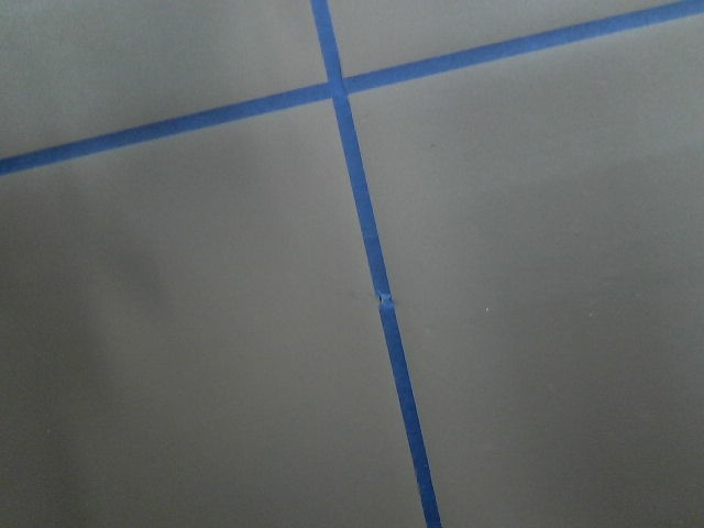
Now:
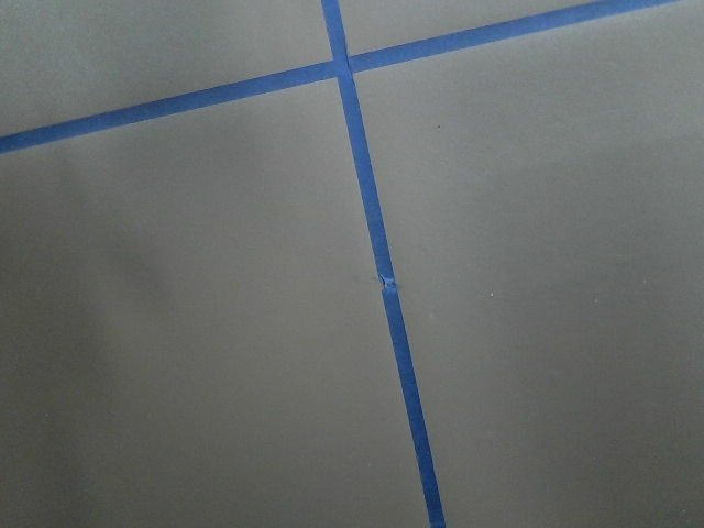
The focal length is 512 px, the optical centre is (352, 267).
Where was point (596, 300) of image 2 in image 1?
[589, 314]
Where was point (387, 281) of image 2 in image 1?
[384, 297]
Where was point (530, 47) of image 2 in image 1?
[522, 67]
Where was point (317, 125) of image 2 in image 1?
[313, 146]
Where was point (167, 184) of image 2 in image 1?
[166, 204]
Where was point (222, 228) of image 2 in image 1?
[221, 247]
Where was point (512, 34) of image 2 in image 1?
[503, 54]
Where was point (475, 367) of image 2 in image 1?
[471, 381]
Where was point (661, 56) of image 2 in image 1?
[650, 74]
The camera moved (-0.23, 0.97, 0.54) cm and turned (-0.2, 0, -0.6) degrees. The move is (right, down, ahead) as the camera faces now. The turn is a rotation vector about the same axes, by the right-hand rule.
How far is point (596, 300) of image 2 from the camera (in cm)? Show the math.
In image 1: (589, 314)
Lens distortion: small
Without the rotation = (589, 314) rotated by (0.2, 0, 0.6) degrees = (588, 315)
Shift in y = 315 − 300 = 15 px
Pixels from centre = 315 − 267 = 48 px
Depth = (focal length × move down − pixels from centre × move ahead) / shift = (512 × 0.97 − 48 × 0.54) / 15 = (496.64 − 25.92) / 15 = 470.72 / 15 = 31.4 cm
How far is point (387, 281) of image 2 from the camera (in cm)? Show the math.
In image 1: (384, 297)
Lens distortion: small
Without the rotation = (384, 297) rotated by (0.2, 0, 0.6) degrees = (384, 296)
Shift in y = 296 − 281 = 15 px
Pixels from centre = 296 − 267 = 29 px
Depth = (focal length × move down − pixels from centre × move ahead) / shift = (512 × 0.97 − 29 × 0.54) / 15 = (496.64 − 15.66) / 15 = 480.98 / 15 = 32.1 cm
